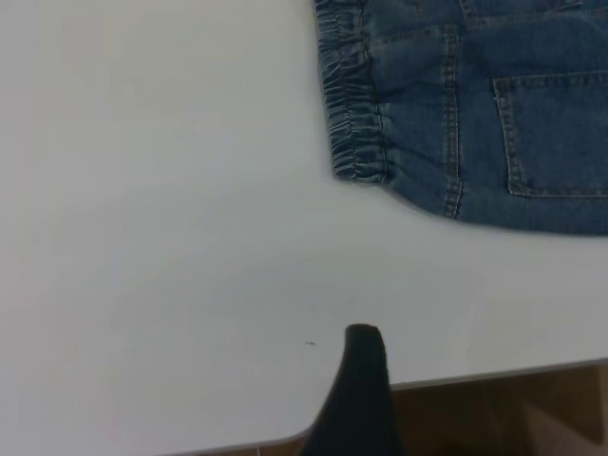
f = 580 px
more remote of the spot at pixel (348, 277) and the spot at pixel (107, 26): the spot at pixel (107, 26)
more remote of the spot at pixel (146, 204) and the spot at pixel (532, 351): the spot at pixel (146, 204)
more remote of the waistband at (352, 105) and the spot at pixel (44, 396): the waistband at (352, 105)
